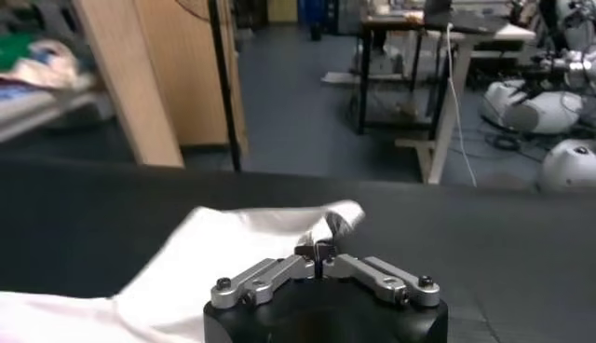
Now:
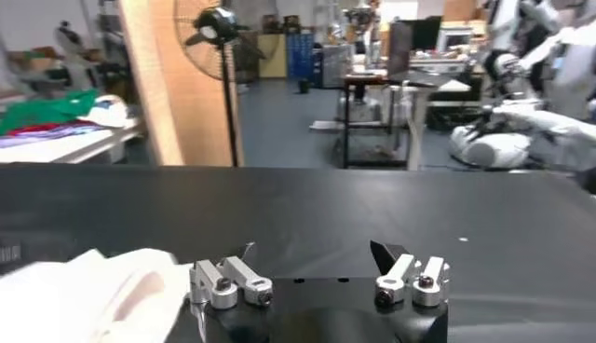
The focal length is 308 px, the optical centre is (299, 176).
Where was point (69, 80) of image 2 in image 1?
[41, 21]
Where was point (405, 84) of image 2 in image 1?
[449, 29]
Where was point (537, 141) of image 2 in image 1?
[589, 102]
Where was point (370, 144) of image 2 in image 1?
[389, 101]
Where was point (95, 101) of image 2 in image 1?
[30, 51]
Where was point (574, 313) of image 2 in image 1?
out of view
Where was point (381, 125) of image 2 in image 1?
[402, 79]
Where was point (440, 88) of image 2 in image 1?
[495, 34]
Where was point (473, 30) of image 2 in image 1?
out of view
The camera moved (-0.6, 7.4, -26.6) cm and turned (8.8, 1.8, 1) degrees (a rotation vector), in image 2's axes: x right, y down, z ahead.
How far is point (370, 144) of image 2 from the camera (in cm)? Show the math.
Match in image 1: (389, 101)
Lens distortion: small
With the camera's turn undone = (389, 101) rotated by (-8.8, -1.8, -1) degrees = (376, 149)
Disparity in x = 376 - 370 = 6 px, too small to triangulate
Estimated depth ≈ 309.2 cm
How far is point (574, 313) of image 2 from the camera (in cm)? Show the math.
Match in image 1: out of view, so can't triangulate
Estimated depth ≈ 29.8 cm
